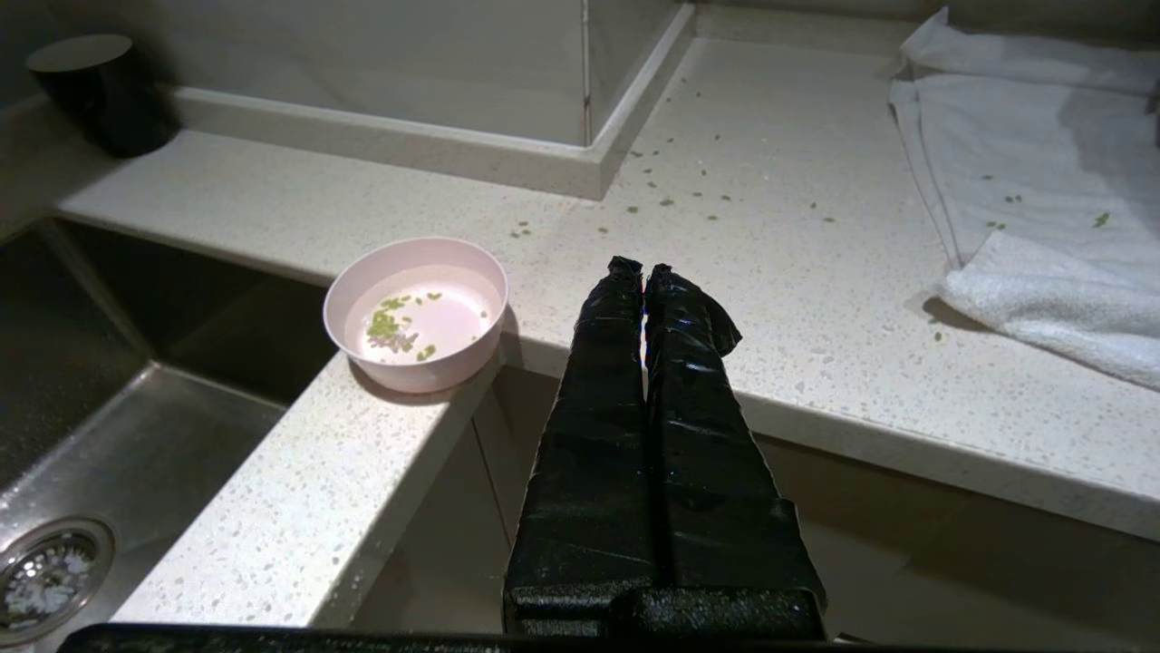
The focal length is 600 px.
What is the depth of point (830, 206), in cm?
53.0
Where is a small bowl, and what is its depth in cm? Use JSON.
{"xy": [417, 300], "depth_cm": 43.5}
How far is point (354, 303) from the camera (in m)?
0.413
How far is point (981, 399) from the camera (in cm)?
38.3
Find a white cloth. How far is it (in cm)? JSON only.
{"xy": [1025, 123], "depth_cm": 59.6}
